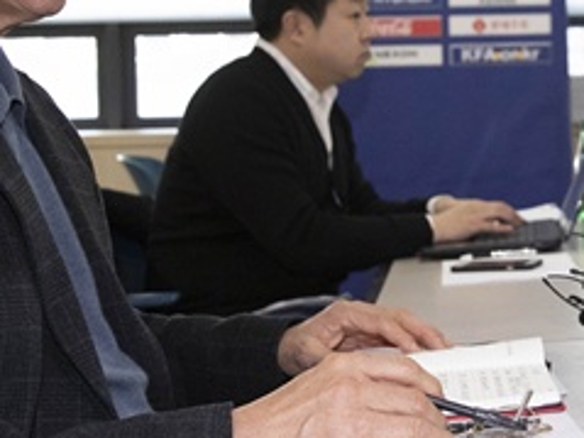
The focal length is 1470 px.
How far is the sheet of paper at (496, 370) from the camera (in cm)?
174.1
